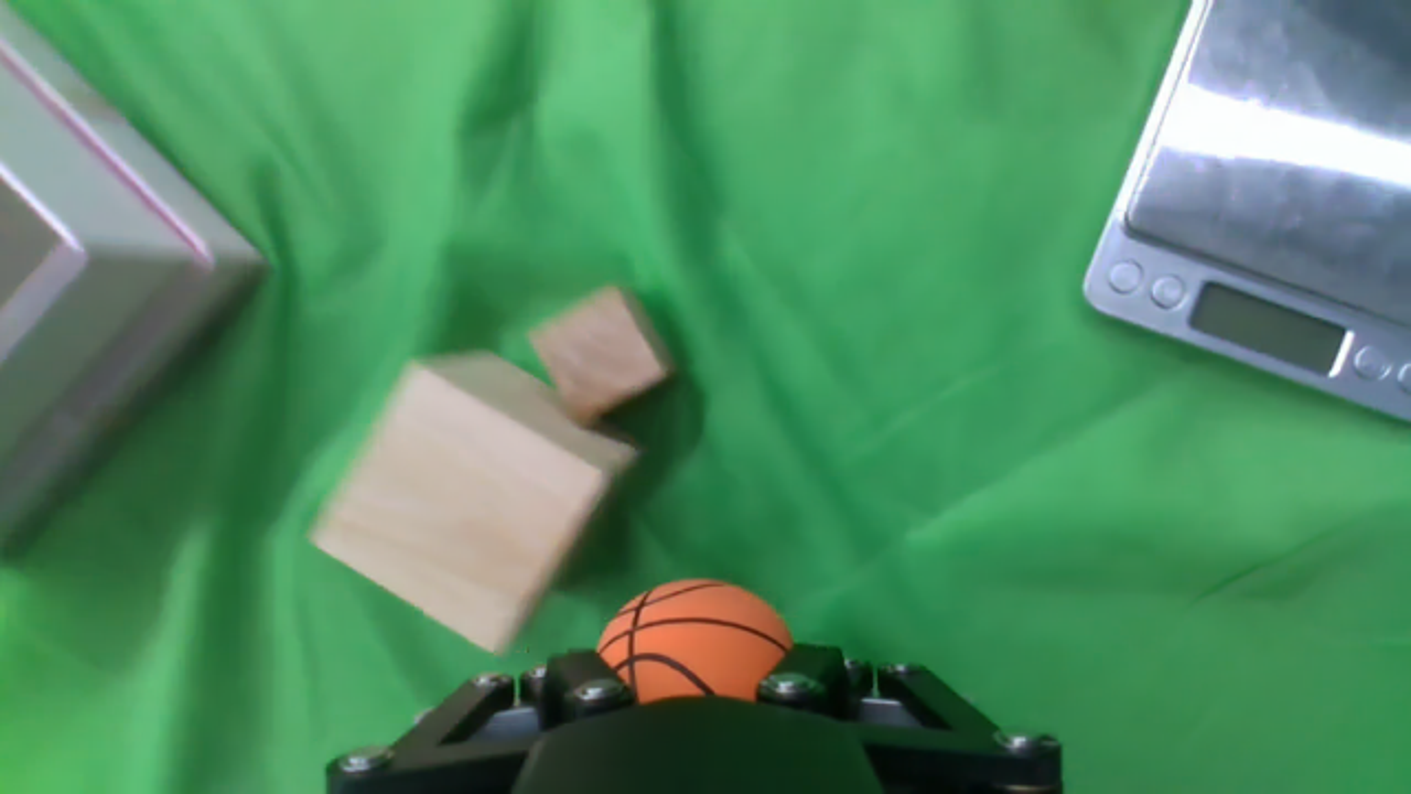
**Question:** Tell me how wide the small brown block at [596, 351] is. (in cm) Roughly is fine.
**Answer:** 3cm

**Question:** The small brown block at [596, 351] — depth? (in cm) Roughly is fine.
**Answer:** 29cm

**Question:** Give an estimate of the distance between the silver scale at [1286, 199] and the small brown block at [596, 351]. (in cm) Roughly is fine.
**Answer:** 20cm

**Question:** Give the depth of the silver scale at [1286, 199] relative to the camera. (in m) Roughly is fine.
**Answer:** 0.28m

